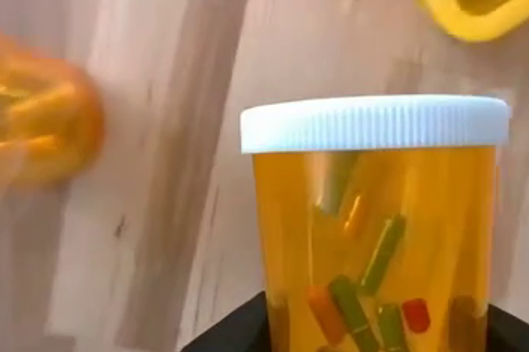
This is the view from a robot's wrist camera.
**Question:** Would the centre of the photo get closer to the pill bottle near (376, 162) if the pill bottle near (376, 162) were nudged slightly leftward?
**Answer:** Yes.

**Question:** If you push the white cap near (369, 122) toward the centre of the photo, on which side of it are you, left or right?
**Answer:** Right.

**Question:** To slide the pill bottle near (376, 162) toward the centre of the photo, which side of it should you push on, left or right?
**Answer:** Right.

